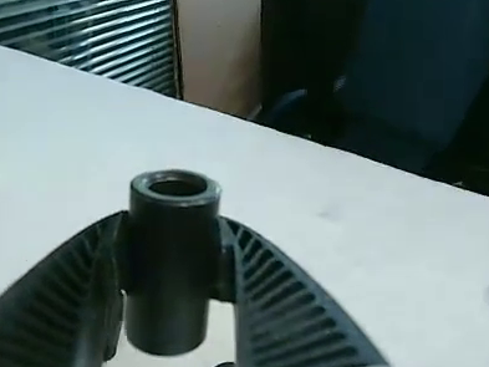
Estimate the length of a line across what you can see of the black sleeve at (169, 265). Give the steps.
Actual size ≈ 4.1 cm
Endpoints: (169, 169), (169, 356)
Size in pixels = 356 - 169 = 187 px
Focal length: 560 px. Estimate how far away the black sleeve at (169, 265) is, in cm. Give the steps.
Distance = focal length × actual size / size in pixels = 560 × 4.1 / 187 = 12.3 cm
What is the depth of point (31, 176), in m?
0.43
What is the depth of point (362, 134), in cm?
54.2
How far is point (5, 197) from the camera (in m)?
0.41
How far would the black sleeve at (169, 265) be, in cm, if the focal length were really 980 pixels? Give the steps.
Distance = focal length × actual size / size in pixels = 980 × 4.1 / 187 = 21.5 cm
